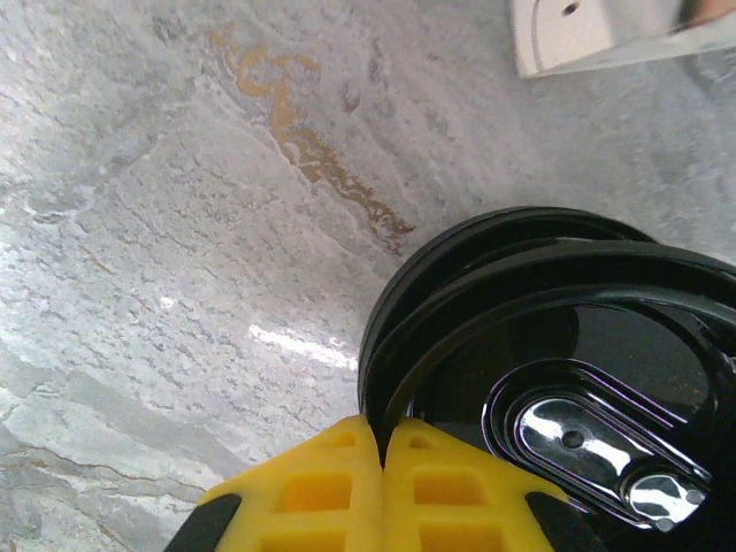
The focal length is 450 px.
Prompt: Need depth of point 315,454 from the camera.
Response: 2.9 inches

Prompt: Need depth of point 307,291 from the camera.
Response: 5.2 inches

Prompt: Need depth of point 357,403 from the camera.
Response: 5.7 inches

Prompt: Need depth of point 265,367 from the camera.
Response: 5.5 inches

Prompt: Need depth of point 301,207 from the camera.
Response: 4.9 inches

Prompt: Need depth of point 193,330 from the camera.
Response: 5.3 inches

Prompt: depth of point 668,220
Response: 5.2 inches

